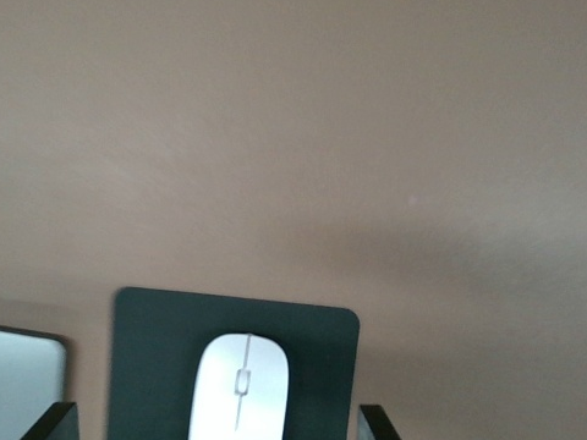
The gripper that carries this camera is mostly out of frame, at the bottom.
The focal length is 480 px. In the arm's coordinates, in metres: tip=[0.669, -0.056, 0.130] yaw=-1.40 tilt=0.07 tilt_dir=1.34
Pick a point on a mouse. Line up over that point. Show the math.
Mouse: at (241, 383)
Spot straight below the gripper: (245, 339)
Offset right in the image ~ -0.003 m
Offset up in the image ~ -0.028 m
Image right, in the arm's axes = (cos(yaw), sin(yaw)) = (cos(-1.40), sin(-1.40)) = (0.170, -0.985)
Image up, in the arm's axes = (-sin(yaw), cos(yaw)) = (0.985, 0.170)
Move = offset right * image right + offset up * image up = -0.003 * (0.170, -0.985) + (-0.028) * (0.985, 0.170) = (-0.028, -0.002) m
Target = tip + move = (0.669, -0.056) + (-0.028, -0.002) = (0.641, -0.058) m
Distance to move = sqrt((-0.028)**2 + (-0.002)**2) = 0.028 m
Already lined up (within 0.02 m)? 0.028 >= 0.02, so no
